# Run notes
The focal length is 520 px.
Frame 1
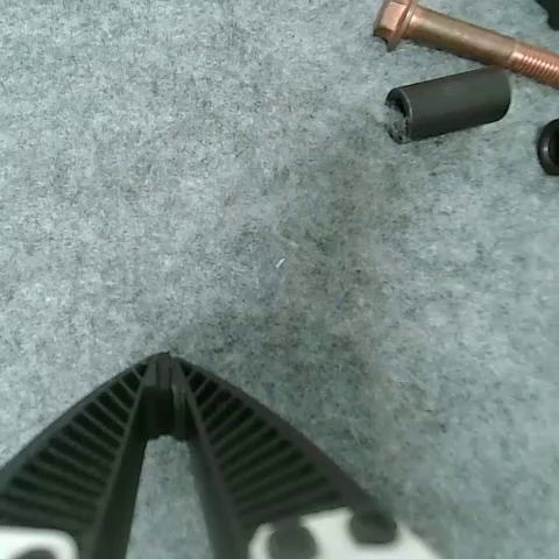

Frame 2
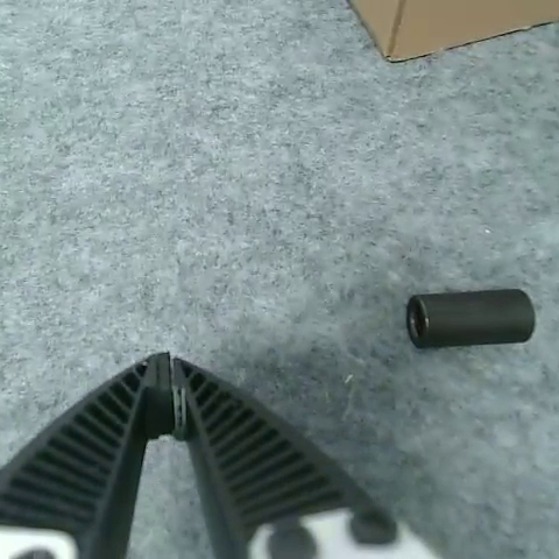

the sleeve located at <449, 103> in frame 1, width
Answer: ~0.7 inches
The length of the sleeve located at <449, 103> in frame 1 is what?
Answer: ~1.4 inches
